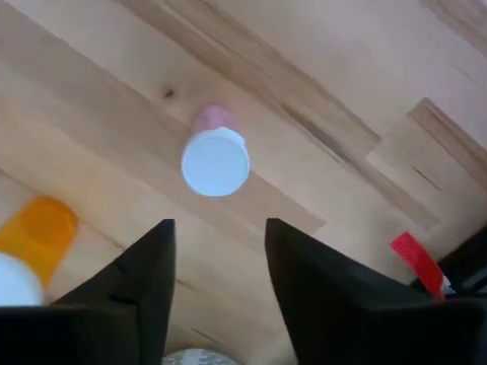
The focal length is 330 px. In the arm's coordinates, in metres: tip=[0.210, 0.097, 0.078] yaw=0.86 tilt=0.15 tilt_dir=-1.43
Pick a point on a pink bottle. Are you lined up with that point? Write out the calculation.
Pink bottle: at (215, 154)
Going straight down, the gripper lands at: (229, 198)
Offset right in the picture ≈ -0.007 m
Offset up in the picture ≈ 0.017 m
Picture right, in the arm's axes = (cos(yaw), sin(yaw)) = (cos(0.86), sin(0.86)) = (0.652, 0.758)
Picture up, in the arm's axes = (-sin(yaw), cos(yaw)) = (-0.758, 0.652)
Move = offset right × picture right + offset up × picture up = -0.007 × (0.652, 0.758) + 0.017 × (-0.758, 0.652) = (-0.017, 0.006) m
Target = tip + move = (0.210, 0.097) + (-0.017, 0.006) = (0.193, 0.103) m
Distance to move = √((-0.017)² + 0.006²) = 0.018 m
Lined up (within 0.02 m)? 0.018 < 0.02, so yes
